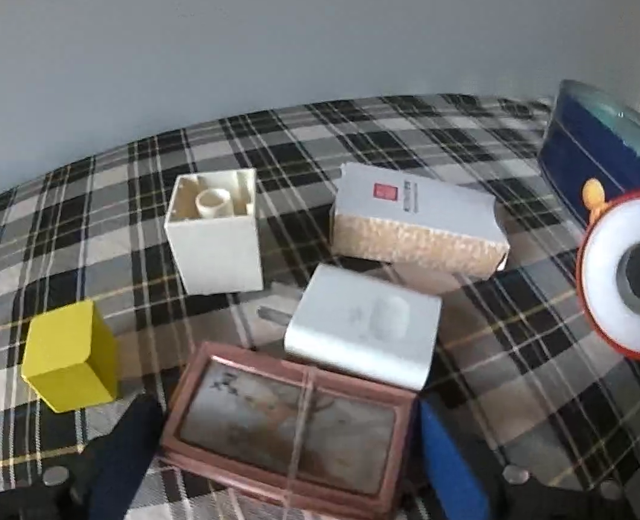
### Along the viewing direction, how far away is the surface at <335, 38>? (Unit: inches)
about 10.2 in

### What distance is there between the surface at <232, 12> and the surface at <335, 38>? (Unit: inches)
about 3.3 in

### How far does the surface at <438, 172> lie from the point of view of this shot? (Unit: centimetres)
about 22.4 cm

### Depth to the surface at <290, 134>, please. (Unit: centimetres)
about 24.6 cm

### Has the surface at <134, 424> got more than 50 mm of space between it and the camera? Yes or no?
yes

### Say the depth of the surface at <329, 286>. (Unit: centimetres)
about 12.7 cm

